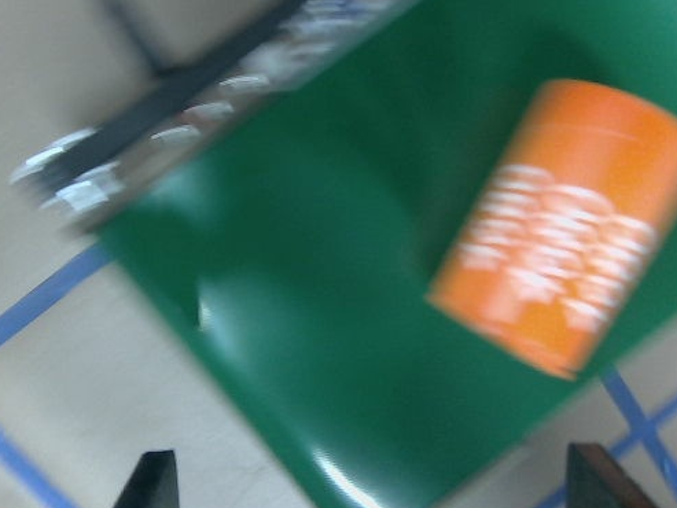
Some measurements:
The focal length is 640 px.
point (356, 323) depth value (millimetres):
215
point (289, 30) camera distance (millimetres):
219
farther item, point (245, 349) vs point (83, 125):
point (83, 125)
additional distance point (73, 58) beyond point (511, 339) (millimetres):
47
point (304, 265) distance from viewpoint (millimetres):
208
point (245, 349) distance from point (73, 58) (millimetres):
138
